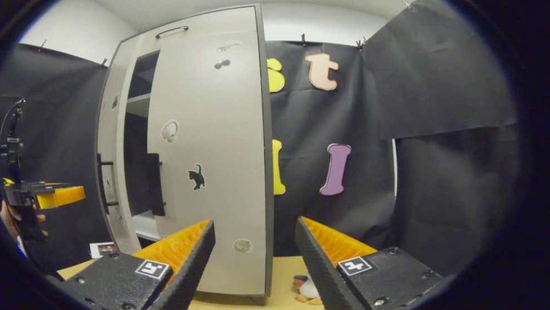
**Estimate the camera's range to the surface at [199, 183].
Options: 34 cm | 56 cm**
34 cm

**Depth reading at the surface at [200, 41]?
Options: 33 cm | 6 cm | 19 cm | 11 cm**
33 cm

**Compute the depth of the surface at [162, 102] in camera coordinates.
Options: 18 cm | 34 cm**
34 cm

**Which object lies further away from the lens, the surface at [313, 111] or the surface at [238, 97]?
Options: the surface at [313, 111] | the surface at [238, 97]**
the surface at [313, 111]

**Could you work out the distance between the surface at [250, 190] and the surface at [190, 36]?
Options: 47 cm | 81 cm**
47 cm

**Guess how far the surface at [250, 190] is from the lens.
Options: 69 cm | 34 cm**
34 cm

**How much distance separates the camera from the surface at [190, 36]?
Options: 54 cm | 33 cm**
33 cm

